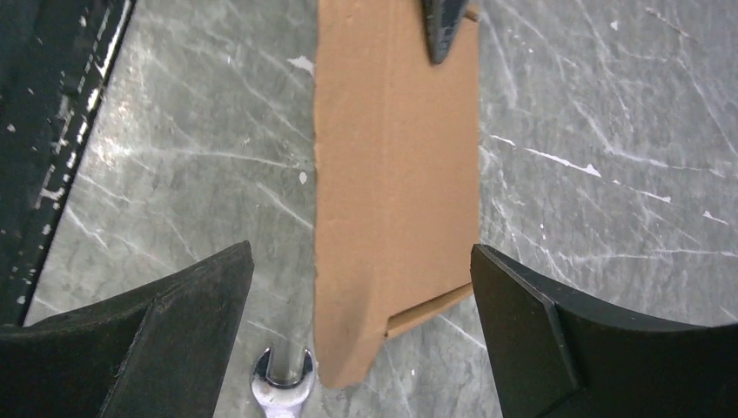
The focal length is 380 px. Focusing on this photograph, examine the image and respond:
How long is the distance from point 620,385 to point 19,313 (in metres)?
0.285

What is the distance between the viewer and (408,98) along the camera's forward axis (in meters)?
0.197

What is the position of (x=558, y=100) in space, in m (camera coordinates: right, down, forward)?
(0.184, -0.107, 0.379)

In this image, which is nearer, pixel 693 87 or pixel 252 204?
pixel 252 204

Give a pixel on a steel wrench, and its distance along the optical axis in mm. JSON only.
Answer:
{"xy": [280, 387], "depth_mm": 251}

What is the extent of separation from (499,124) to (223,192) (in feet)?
0.805

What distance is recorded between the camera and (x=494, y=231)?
0.334 meters

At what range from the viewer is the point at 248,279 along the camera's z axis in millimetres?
146

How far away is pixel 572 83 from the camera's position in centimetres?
38.9

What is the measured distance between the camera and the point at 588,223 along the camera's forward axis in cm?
37.8

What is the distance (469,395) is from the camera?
309mm

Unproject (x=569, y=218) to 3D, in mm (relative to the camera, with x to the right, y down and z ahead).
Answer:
(190, 11, 368)

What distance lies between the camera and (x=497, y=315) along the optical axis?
11.8 cm

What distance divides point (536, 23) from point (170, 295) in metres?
0.412

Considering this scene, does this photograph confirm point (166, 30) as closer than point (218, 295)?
No

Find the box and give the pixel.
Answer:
[396,174]

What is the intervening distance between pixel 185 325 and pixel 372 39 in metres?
0.138

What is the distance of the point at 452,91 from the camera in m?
0.235

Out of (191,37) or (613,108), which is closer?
(191,37)
